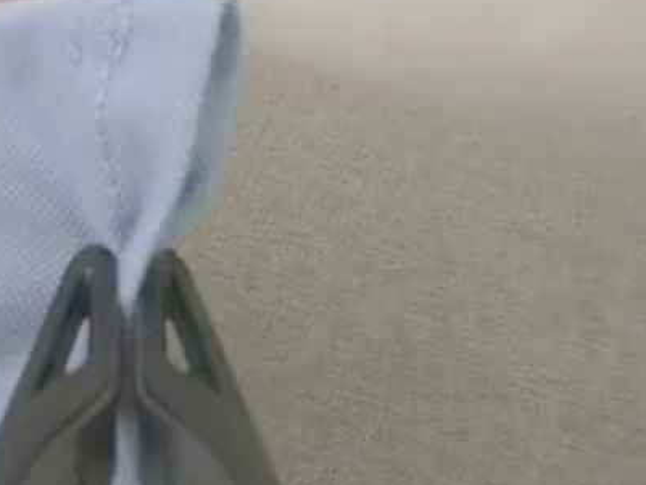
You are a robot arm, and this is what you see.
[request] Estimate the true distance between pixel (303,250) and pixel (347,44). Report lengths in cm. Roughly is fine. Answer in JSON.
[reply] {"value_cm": 22}
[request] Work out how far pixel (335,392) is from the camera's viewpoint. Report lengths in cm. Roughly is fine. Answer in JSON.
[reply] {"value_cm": 27}
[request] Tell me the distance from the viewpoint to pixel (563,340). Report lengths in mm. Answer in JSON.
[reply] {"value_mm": 297}
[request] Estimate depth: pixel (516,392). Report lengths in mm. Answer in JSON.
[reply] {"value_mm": 282}
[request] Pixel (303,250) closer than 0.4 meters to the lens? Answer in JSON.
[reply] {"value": true}
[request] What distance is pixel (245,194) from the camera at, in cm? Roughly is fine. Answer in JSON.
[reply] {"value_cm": 30}
